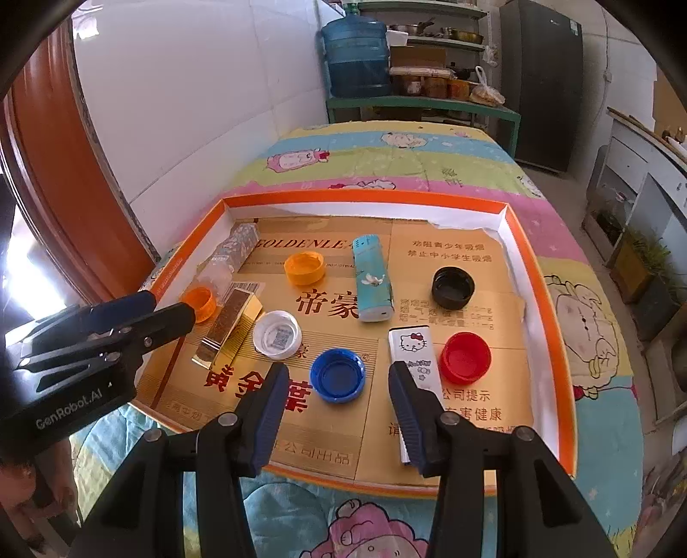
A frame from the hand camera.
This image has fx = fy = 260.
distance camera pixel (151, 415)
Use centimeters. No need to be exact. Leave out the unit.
11
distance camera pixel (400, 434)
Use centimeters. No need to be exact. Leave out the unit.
13
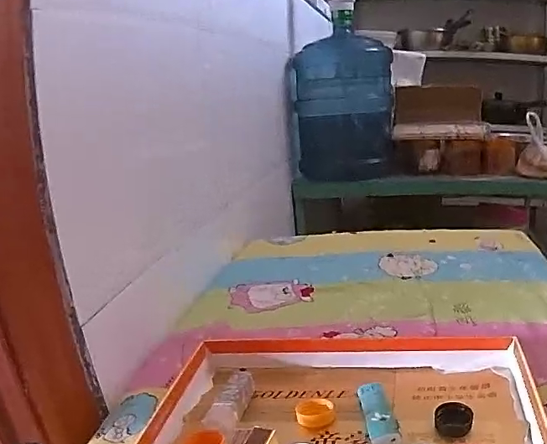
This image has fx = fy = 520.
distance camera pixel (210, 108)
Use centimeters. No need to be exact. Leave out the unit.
83
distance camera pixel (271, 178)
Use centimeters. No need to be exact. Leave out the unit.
119
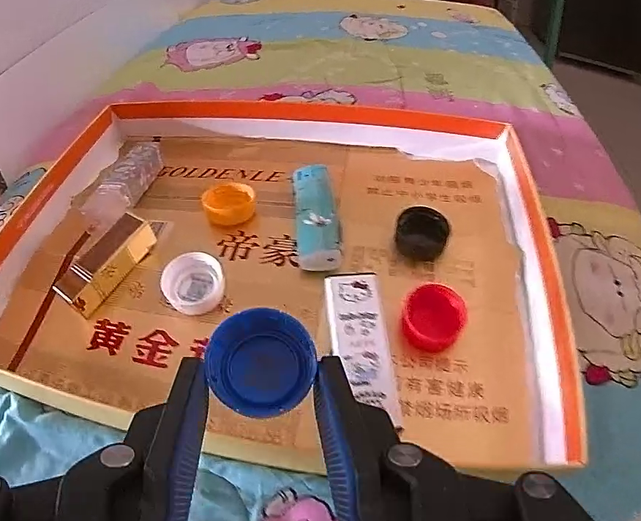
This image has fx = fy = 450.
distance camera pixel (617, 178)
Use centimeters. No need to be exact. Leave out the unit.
30
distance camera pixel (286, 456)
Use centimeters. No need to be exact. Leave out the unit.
15
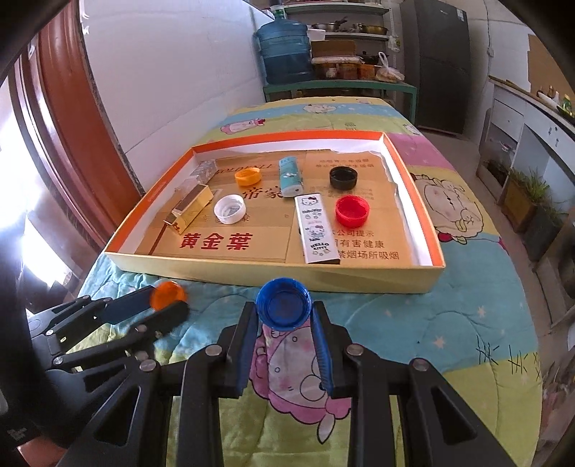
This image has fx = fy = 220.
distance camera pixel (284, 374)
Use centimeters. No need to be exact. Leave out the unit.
12
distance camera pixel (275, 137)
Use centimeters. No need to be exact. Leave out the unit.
29
